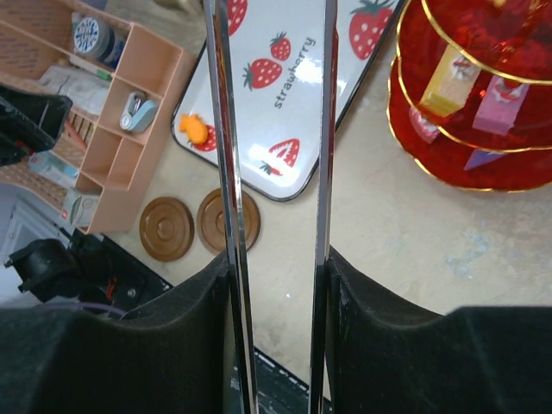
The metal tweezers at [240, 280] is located 3.3 centimetres from the end effector's fingertips.
